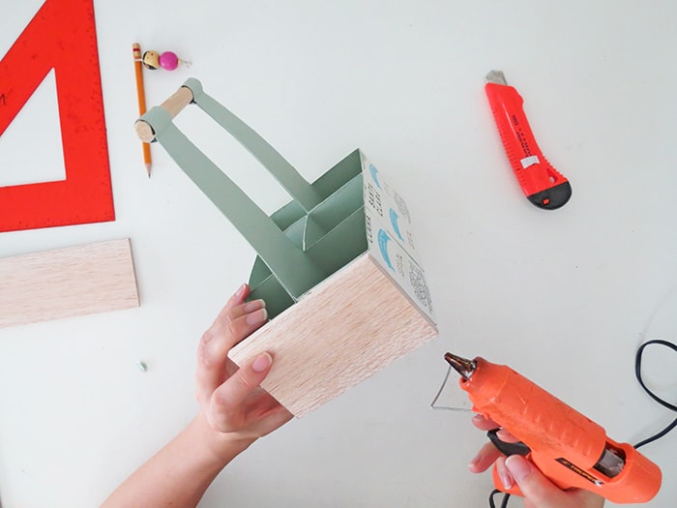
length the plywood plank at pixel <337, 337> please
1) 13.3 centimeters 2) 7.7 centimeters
1
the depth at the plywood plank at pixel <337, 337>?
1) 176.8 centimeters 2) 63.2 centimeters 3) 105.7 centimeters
2
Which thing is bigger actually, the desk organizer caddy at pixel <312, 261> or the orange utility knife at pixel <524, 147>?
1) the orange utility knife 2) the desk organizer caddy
2
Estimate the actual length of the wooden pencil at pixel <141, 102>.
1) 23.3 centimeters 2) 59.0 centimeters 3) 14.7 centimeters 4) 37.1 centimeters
3
